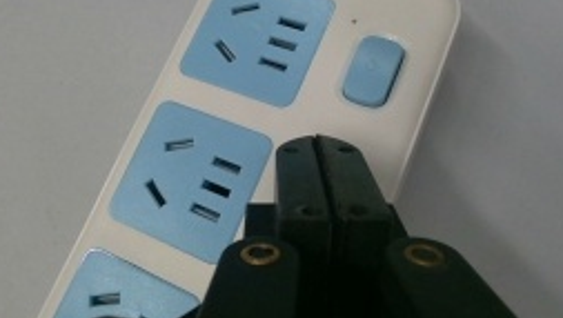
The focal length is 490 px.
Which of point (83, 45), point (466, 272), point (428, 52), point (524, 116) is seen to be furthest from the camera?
point (83, 45)

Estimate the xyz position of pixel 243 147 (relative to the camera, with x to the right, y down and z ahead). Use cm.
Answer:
(-1.0, -0.3, 12.1)

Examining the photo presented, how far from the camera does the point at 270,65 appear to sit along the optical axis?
126 millimetres

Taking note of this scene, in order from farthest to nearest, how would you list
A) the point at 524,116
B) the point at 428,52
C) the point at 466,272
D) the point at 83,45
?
1. the point at 83,45
2. the point at 524,116
3. the point at 428,52
4. the point at 466,272

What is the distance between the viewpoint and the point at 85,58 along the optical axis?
0.173 metres

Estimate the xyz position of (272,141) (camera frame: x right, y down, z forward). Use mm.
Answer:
(-2, -5, 121)

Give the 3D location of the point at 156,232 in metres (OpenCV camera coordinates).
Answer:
(-0.031, 0.018, 0.119)

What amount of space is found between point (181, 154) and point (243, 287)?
6.7 cm

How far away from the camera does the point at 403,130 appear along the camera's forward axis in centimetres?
11.6

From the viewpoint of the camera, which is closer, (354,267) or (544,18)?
(354,267)

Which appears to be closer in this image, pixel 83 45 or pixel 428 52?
pixel 428 52

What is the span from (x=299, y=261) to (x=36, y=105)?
0.466 feet

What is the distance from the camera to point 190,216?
119 mm

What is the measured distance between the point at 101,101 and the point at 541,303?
14.8cm

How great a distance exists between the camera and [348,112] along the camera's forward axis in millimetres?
120

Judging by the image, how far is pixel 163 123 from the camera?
0.415 ft

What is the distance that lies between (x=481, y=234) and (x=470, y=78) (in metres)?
0.046

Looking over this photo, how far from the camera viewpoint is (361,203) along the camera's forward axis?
7.7 cm

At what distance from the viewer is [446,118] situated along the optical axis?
145mm

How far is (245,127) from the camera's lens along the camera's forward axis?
0.122 meters

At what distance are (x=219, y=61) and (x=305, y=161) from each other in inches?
2.03

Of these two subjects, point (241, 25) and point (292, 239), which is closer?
point (292, 239)

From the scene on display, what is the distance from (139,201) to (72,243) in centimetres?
4.8
